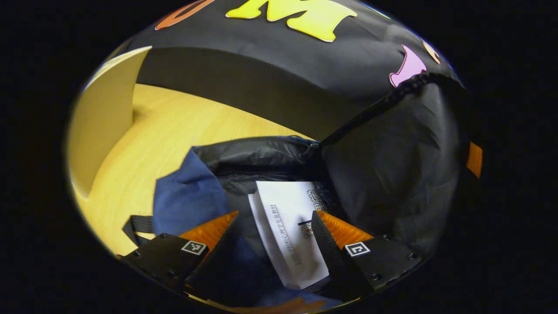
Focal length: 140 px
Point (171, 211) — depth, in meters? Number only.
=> 0.099
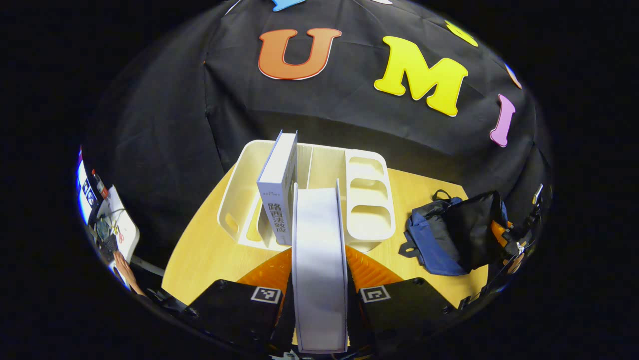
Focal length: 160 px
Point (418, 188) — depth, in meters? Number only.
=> 0.579
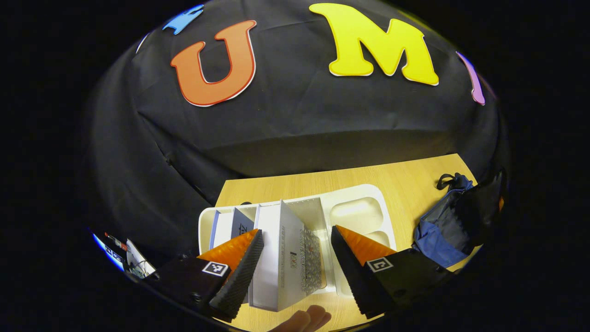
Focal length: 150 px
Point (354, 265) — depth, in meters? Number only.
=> 0.071
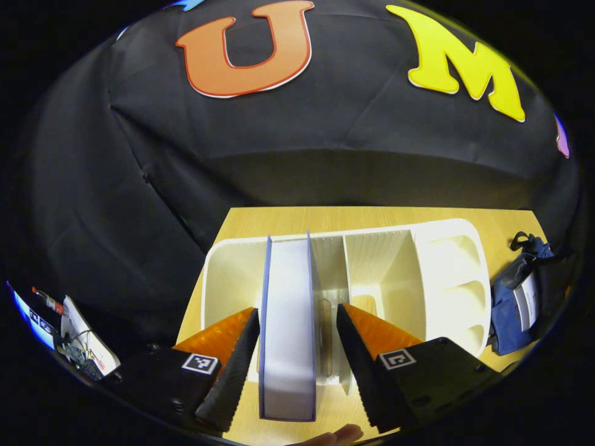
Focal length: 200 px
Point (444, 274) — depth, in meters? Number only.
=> 0.181
